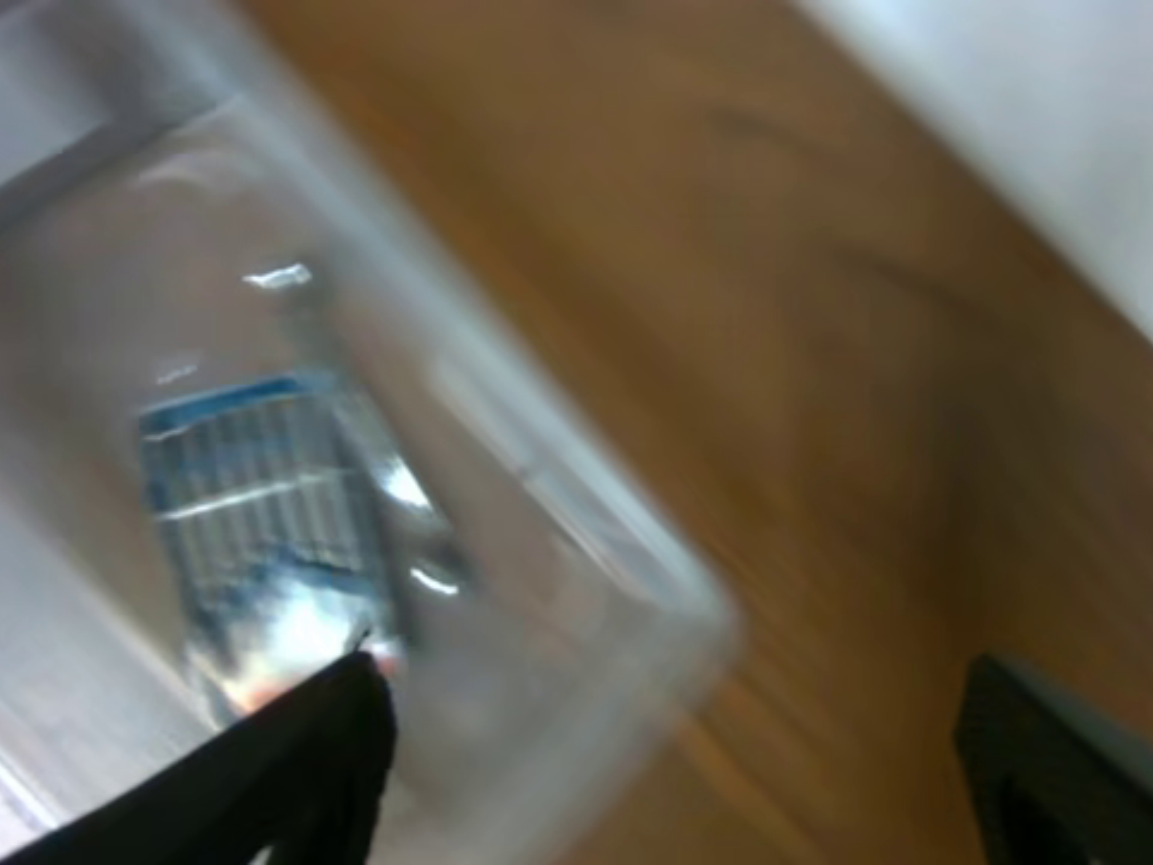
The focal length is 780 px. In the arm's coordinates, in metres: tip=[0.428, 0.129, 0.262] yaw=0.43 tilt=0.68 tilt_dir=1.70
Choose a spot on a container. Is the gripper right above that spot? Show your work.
Container: pixel (87, 315)
Where the gripper would land: (529, 631)
Gap right in the picture ≈ -0.199 m
Gap up in the picture ≈ 0.134 m
Picture right, in the arm's axes = (cos(yaw), sin(yaw)) = (cos(0.43), sin(0.43)) = (0.909, 0.417)
Picture up, in the arm's axes = (-sin(yaw), cos(yaw)) = (-0.417, 0.909)
Move = gap right × picture right + gap up × picture up = -0.199 × (0.909, 0.417) + 0.134 × (-0.417, 0.909) = (-0.237, 0.039) m
Target = tip + move = (0.428, 0.129) + (-0.237, 0.039) = (0.191, 0.168) m
Distance to move = √((-0.237)² + 0.039²) = 0.240 m
Lined up (within 0.02 m)? 0.240 ≥ 0.02, so no
